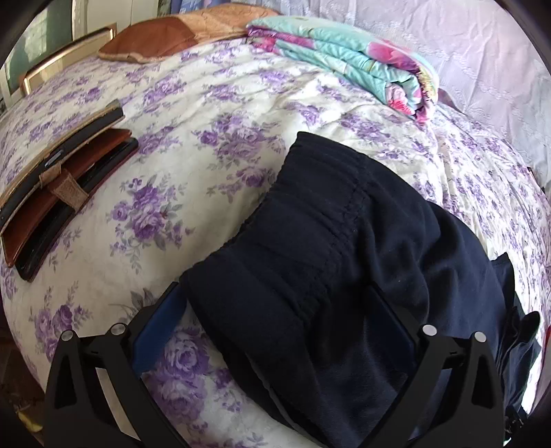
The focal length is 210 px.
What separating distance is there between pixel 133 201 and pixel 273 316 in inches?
4.37

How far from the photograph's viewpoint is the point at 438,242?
0.107m

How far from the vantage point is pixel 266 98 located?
8.16 inches

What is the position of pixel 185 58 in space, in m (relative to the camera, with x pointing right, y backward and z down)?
(-0.148, -0.252, -0.284)

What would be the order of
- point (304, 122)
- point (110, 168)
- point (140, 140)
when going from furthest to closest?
1. point (304, 122)
2. point (140, 140)
3. point (110, 168)

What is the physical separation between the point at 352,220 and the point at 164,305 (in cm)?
9.0

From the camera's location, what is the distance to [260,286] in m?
0.075

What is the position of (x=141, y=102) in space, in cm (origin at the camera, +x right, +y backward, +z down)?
(-15.2, -17.8, -14.3)

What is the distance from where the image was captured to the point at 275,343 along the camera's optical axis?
68 mm

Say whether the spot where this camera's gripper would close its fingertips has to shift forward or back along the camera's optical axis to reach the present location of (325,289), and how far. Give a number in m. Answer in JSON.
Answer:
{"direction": "back", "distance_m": 0.050}

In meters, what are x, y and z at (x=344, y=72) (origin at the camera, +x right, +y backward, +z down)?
(0.131, -0.300, -0.284)

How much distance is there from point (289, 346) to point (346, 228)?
0.053 metres

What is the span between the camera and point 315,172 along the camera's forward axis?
3.77 inches

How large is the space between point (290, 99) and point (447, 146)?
0.329 m

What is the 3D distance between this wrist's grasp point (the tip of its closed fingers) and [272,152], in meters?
0.096

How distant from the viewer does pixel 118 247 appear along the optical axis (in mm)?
97

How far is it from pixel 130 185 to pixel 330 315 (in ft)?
0.476

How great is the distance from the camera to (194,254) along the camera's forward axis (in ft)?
0.346

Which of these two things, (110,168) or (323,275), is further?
(110,168)

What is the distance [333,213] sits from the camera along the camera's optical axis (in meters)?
0.088

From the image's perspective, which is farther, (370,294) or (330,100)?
(330,100)

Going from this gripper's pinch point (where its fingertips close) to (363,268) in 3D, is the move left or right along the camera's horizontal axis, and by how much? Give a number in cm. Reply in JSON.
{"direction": "right", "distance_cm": 4.1}

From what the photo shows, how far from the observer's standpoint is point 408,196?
3.92 inches

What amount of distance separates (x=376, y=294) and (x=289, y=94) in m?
0.233

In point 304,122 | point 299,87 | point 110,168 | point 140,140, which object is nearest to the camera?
point 110,168

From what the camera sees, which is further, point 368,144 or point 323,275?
point 368,144

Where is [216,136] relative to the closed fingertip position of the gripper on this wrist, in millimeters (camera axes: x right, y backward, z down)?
(-47, -28, -109)
